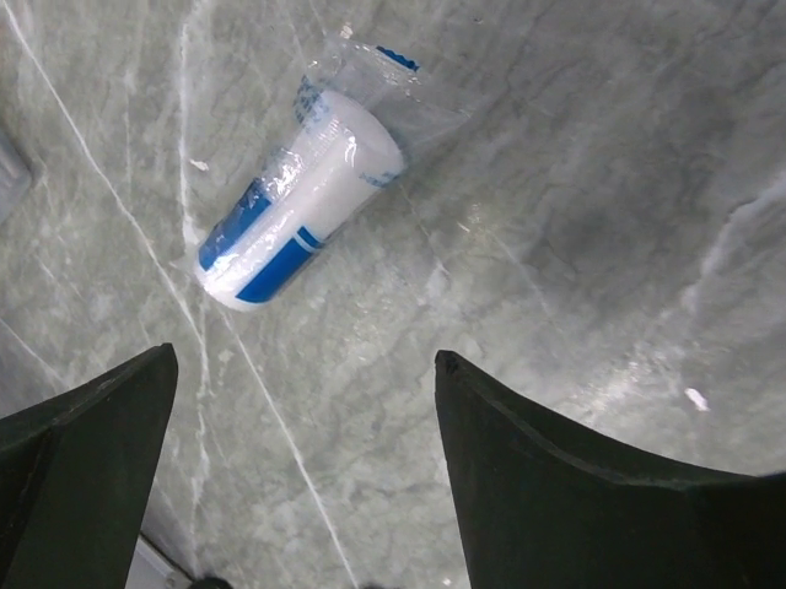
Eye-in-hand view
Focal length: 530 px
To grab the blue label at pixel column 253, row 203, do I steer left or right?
left
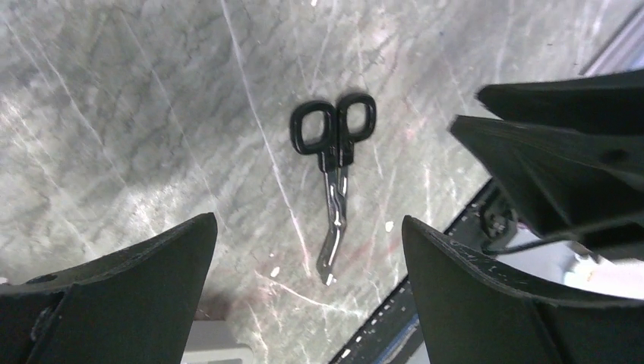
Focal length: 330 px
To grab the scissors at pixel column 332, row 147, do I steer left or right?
right
